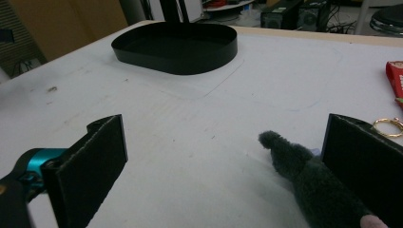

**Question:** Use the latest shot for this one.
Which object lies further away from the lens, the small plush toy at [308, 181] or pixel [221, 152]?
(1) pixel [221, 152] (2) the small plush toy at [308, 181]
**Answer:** 1

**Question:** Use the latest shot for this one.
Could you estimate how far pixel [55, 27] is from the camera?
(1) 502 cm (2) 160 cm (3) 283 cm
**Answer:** 2

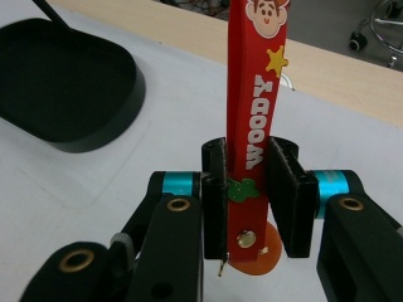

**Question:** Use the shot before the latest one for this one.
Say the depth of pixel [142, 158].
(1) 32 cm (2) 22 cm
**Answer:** 2

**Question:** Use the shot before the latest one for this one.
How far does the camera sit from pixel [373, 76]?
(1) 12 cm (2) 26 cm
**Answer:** 2

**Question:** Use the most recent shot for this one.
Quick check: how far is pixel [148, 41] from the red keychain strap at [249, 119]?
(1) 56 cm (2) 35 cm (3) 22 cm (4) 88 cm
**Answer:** 2

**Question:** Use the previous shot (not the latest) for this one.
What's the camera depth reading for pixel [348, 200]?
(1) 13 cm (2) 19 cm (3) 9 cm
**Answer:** 3

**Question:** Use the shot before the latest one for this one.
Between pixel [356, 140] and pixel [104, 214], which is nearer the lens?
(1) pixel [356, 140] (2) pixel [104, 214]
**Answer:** 1

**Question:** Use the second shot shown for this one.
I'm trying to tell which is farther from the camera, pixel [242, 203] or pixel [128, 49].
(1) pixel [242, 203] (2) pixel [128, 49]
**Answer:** 2

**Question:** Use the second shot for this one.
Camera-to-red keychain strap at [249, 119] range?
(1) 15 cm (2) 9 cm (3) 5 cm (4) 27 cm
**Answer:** 2

